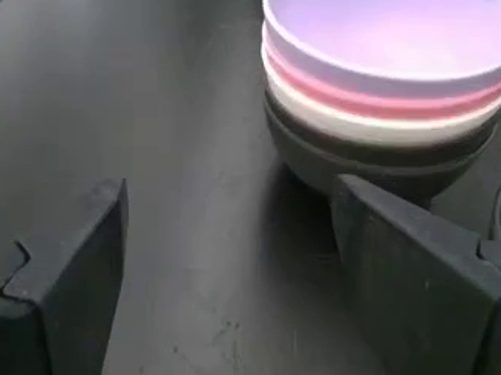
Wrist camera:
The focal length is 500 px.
Please estimate the fingertips' distance from the white bowl at column 377, row 132. Report lengths in cm. No need to be exact. Don't use digits.

nineteen centimetres

Can you tell which is nearer the fingertips, the lavender bowl at column 388, row 22 or the black bowl at column 411, row 172?

the black bowl

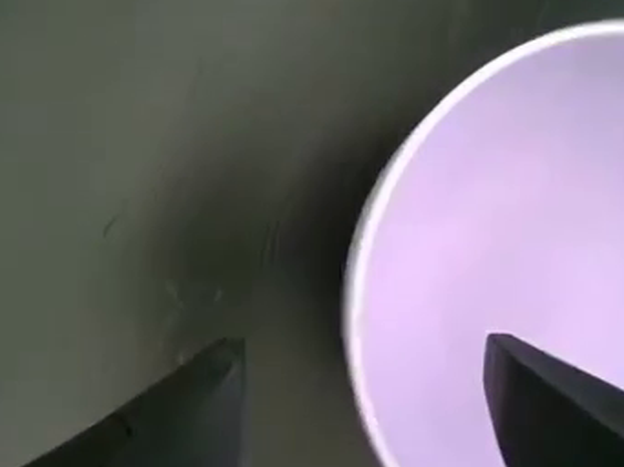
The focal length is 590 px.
Please estimate the fingertips' distance from the pink bowl at column 612, row 212. Report lengths in cm. No need to be exact. Don't use digits.

fifteen centimetres

